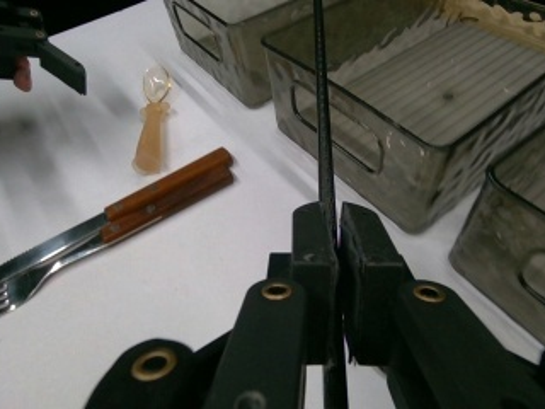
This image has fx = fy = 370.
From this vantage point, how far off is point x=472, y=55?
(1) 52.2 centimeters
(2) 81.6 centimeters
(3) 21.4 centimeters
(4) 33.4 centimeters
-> 4
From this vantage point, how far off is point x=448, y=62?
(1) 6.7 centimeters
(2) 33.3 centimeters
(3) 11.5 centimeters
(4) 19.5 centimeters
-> 2
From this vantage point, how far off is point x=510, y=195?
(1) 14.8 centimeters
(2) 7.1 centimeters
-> 1
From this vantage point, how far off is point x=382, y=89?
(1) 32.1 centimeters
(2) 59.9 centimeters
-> 1
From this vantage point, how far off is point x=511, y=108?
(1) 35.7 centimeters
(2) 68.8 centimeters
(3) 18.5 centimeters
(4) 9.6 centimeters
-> 3
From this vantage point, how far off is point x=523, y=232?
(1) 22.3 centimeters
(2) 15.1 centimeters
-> 2
